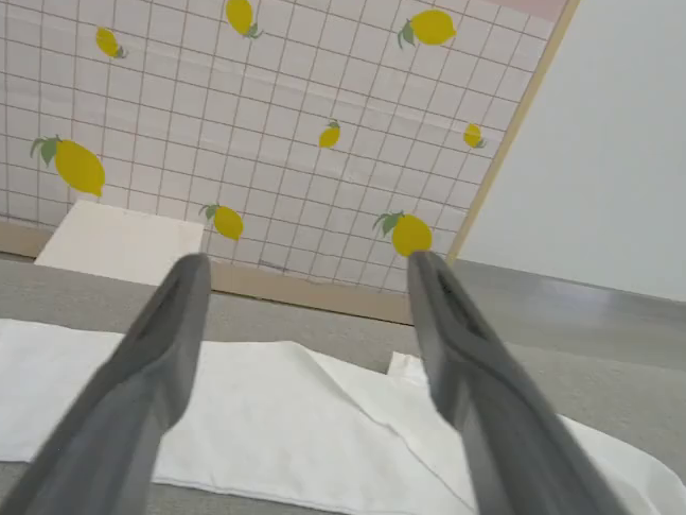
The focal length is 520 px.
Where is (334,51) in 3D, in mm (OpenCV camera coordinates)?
(-13, -313, 775)

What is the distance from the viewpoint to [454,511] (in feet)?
1.01

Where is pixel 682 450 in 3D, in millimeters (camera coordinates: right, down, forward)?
(265, 151, 434)

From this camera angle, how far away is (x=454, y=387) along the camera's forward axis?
94mm

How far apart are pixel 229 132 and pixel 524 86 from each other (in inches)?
18.89

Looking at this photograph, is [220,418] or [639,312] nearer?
[220,418]

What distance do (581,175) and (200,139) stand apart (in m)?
0.84

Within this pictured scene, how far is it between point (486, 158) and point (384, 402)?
653mm

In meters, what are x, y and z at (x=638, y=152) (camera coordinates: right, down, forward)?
(0.640, -0.230, 1.178)

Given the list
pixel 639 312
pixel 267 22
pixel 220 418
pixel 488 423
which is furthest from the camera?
pixel 639 312

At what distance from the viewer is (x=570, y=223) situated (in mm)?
1257

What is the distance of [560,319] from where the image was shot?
1.30 meters

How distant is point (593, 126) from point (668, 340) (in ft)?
1.99

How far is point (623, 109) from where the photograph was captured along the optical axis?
111.8cm

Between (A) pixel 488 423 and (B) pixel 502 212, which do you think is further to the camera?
(B) pixel 502 212

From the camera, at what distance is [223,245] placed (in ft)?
3.07

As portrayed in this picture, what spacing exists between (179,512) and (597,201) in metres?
1.21

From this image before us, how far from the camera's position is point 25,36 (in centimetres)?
69.0

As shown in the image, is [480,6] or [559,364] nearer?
[559,364]

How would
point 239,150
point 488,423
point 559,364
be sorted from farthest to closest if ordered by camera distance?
point 239,150
point 559,364
point 488,423

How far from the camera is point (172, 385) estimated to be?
85 mm

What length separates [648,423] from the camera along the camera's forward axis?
454mm

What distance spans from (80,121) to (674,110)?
1.17 meters
